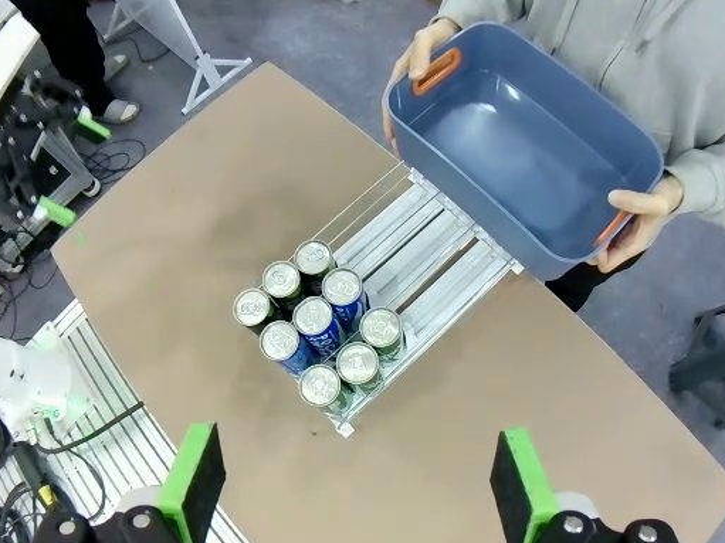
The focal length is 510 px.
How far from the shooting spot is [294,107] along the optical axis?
943 mm

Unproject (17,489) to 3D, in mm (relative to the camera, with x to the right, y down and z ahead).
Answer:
(-730, 455, 834)

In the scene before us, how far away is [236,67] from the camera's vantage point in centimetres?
211.2

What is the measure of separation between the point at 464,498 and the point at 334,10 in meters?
2.226

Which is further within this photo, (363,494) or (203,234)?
(203,234)

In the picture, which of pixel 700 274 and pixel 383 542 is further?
pixel 700 274

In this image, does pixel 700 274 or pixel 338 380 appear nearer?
pixel 338 380

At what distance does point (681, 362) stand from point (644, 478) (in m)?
1.070

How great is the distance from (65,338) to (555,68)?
41.14 inches

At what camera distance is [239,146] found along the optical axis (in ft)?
3.036

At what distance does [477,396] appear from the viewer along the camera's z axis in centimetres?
71.6

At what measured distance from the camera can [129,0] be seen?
2.079 m

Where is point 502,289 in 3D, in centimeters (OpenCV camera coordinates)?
(21.7, 2.7, 76.9)

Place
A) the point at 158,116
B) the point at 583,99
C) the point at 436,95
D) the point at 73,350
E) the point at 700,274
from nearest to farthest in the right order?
the point at 583,99 < the point at 436,95 < the point at 73,350 < the point at 700,274 < the point at 158,116

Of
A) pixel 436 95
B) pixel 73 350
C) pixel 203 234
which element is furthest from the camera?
pixel 73 350

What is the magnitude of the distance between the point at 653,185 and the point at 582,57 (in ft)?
0.629

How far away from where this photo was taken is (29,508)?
0.841 m

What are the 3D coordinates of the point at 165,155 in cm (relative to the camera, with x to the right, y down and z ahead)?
(-38.6, -23.3, 94.0)

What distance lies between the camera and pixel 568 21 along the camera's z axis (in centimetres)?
54.6

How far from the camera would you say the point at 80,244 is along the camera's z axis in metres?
0.891

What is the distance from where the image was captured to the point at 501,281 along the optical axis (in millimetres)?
774

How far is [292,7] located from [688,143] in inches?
86.67

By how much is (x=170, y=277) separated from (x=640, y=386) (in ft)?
2.599
